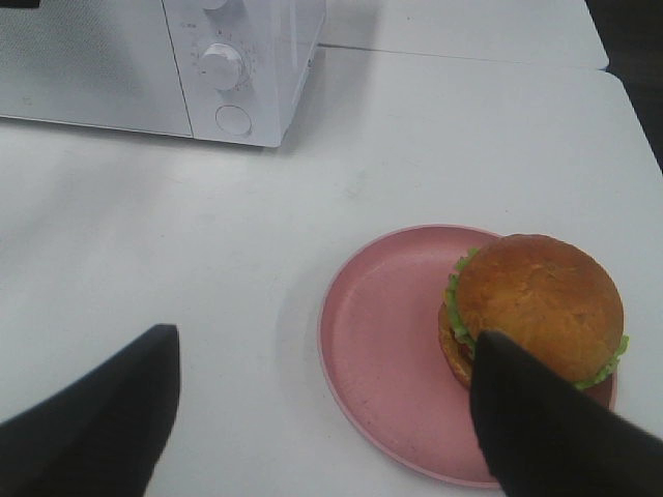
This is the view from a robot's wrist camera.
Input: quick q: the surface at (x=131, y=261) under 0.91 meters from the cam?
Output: Yes
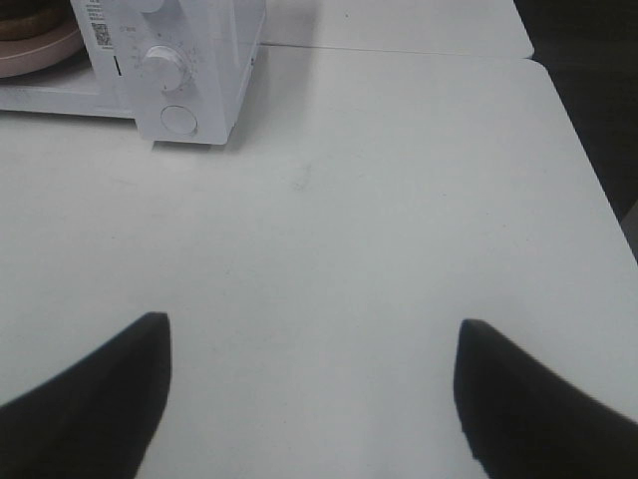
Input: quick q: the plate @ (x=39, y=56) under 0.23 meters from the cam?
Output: No
